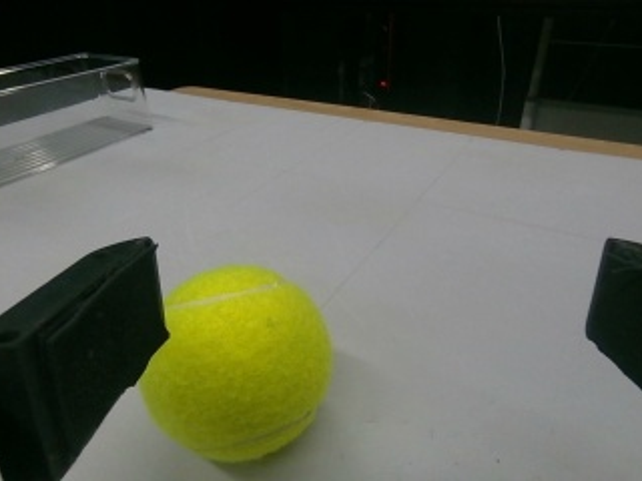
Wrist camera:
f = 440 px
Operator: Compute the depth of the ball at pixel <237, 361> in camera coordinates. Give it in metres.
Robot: Approx. 0.13 m.
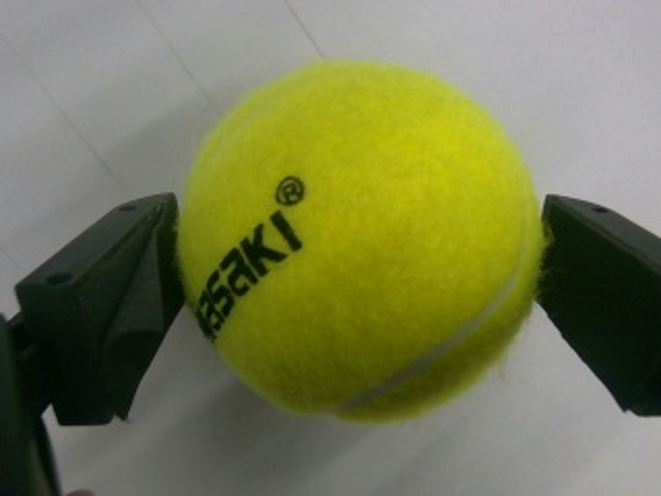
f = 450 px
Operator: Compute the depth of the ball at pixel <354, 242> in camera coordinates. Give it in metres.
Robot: Approx. 0.05 m.
